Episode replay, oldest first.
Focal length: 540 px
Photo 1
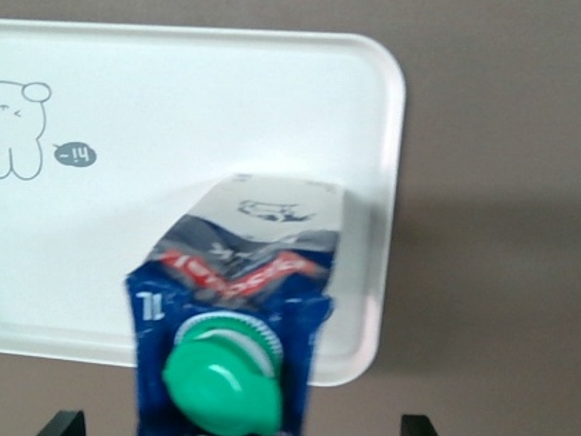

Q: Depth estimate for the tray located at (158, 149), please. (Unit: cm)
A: 33.4 cm
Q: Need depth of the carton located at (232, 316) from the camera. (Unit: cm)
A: 16.6 cm
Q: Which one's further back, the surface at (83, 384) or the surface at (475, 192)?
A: The surface at (83, 384)
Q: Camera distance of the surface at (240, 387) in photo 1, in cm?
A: 15.7 cm
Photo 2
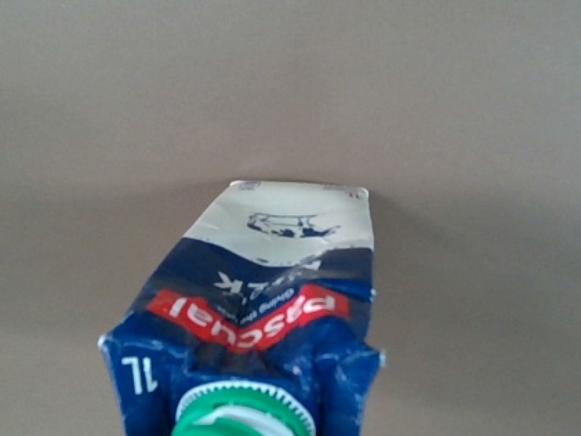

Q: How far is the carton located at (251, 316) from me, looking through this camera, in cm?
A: 15.7 cm
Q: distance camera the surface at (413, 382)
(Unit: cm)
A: 33.2 cm
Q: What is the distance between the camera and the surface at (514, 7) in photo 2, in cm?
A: 27.4 cm
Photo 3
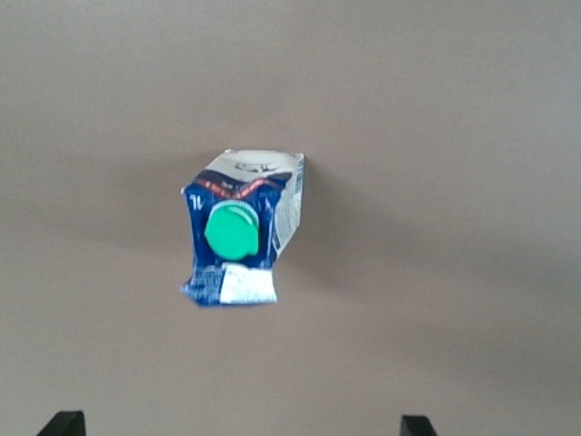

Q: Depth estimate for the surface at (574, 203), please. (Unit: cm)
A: 49.0 cm
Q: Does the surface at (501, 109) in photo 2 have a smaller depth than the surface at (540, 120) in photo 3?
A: Yes
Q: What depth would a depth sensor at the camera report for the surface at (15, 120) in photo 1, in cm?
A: 33.9 cm
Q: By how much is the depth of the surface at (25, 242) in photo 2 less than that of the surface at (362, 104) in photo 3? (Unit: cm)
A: 17.2 cm
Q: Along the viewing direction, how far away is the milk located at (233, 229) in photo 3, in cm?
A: 32.0 cm
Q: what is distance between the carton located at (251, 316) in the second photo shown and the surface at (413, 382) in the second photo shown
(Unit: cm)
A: 21.0 cm
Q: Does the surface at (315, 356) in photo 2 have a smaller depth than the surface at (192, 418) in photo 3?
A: Yes
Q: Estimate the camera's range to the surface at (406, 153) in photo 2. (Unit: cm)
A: 29.5 cm
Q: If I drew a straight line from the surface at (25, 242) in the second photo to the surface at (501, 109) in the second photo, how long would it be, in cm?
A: 28.2 cm
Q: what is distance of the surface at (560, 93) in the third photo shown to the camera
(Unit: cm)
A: 46.9 cm
